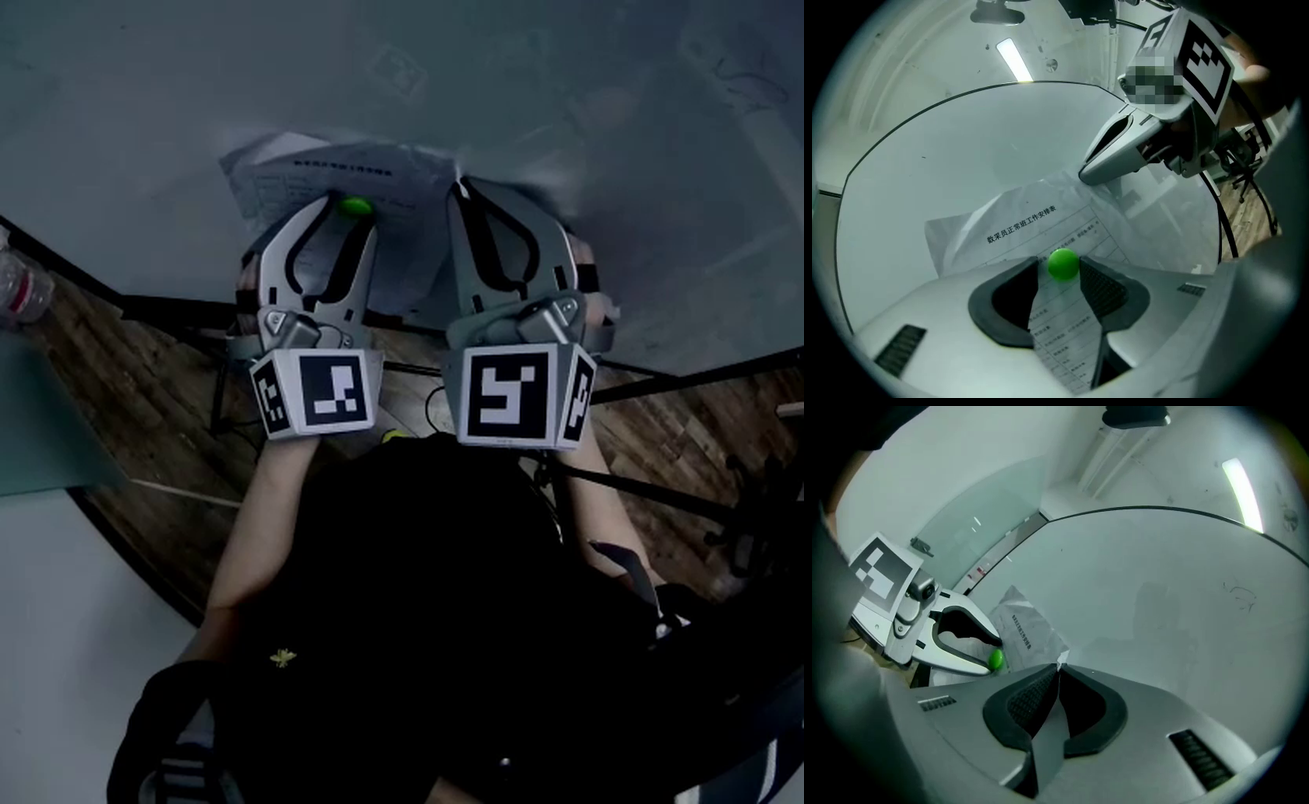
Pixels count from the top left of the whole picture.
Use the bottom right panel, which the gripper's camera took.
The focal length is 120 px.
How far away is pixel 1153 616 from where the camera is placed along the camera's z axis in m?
0.092

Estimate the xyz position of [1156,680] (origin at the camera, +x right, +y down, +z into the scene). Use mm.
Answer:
(71, 57, 64)

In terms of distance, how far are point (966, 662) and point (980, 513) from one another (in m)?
1.322

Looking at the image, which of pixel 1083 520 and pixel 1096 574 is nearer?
pixel 1096 574

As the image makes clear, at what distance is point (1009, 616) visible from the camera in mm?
192

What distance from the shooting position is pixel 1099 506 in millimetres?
1758

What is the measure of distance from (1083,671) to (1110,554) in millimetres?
172

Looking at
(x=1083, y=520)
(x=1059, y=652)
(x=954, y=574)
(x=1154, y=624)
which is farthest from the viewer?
(x=954, y=574)

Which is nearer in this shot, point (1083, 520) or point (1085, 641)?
point (1085, 641)

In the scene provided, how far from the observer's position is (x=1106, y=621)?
11.3 centimetres

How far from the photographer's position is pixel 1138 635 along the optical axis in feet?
0.299

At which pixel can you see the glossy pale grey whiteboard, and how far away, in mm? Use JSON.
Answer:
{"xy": [1162, 585], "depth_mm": 103}

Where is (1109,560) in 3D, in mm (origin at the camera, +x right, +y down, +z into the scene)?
(73, -68, 167)

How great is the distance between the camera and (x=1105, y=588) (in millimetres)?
138

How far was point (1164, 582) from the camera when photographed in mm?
105

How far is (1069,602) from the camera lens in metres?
0.153

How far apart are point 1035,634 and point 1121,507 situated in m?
0.449

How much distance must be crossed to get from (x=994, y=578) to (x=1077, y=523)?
350 mm
